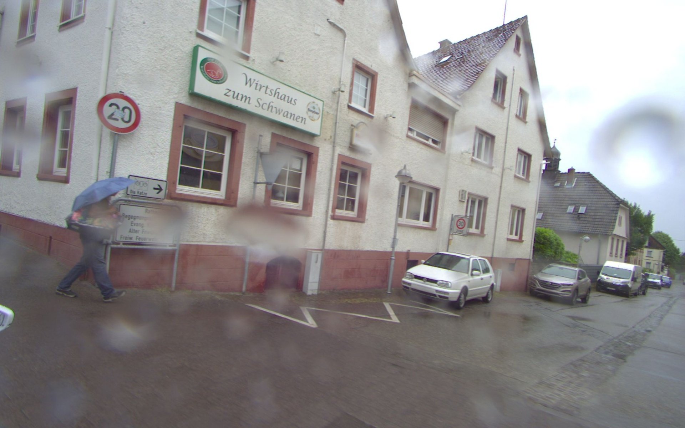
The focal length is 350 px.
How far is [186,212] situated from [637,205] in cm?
4649

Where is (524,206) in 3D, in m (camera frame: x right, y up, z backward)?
(8.92, 0.82, -17.35)

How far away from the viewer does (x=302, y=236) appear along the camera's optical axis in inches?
327

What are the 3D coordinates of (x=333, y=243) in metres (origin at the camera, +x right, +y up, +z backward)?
(-0.28, -0.50, -9.09)

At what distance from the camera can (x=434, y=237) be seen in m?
12.9

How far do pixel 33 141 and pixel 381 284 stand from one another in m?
8.90

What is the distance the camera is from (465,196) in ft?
45.0

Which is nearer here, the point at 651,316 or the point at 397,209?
the point at 397,209

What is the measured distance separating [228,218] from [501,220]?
1299 centimetres

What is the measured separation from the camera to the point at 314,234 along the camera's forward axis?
860 centimetres

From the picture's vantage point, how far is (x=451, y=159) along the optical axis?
13014mm

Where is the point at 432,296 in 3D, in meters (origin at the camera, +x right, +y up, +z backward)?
(2.35, -1.88, -9.39)

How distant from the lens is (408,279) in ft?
32.3

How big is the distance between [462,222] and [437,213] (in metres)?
0.94

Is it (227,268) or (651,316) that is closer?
(227,268)

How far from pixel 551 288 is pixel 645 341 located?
623cm

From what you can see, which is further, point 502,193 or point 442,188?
point 502,193

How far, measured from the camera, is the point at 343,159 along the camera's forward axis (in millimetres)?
9118

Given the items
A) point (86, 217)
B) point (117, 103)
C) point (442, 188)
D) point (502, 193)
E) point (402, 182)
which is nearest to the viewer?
point (86, 217)

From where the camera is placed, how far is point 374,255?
34.0ft

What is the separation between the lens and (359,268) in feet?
32.5

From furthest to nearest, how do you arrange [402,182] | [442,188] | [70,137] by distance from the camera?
[442,188], [402,182], [70,137]

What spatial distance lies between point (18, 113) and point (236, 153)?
545 centimetres
